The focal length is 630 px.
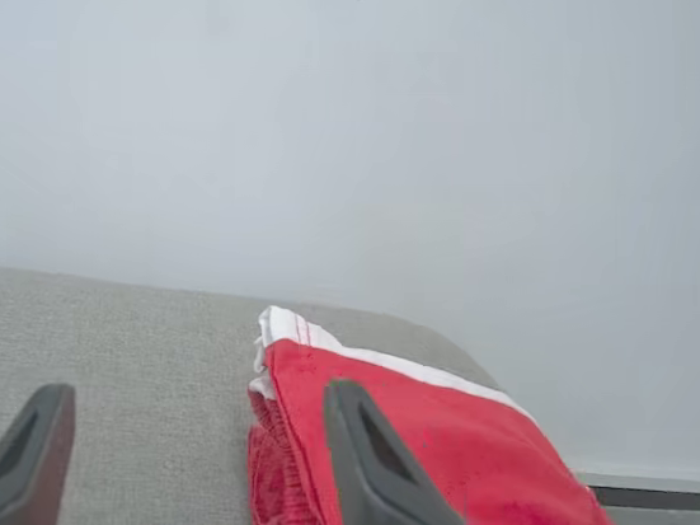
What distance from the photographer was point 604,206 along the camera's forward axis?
27.26 inches

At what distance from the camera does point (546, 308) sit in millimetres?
731

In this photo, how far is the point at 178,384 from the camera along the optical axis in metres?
0.34

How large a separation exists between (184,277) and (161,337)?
235 mm

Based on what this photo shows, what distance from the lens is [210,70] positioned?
0.54 meters

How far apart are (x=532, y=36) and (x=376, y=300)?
0.871 ft

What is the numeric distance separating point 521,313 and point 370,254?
0.19 meters

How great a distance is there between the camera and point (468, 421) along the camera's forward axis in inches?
10.67

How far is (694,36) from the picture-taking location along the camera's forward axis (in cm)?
63.8

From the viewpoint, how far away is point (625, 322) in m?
0.77

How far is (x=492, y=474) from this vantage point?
10.04 inches

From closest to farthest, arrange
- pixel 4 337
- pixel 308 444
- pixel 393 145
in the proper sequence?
pixel 308 444, pixel 4 337, pixel 393 145

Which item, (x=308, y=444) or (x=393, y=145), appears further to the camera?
(x=393, y=145)

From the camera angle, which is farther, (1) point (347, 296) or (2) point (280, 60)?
(1) point (347, 296)

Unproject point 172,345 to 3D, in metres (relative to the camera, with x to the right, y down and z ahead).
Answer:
(-0.109, 0.049, 0.373)

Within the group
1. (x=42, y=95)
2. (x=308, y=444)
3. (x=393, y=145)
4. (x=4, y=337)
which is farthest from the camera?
(x=393, y=145)

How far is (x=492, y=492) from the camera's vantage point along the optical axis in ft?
0.81

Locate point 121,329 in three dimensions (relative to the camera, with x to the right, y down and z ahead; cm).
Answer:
(-14.1, 3.9, 36.8)

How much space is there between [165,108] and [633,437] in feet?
2.33

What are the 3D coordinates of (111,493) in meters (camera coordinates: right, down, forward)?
(-0.103, 0.099, 0.246)

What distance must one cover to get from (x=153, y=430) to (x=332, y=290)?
1.230 ft

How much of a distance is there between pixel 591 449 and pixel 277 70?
0.63 meters

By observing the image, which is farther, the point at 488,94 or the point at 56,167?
the point at 488,94
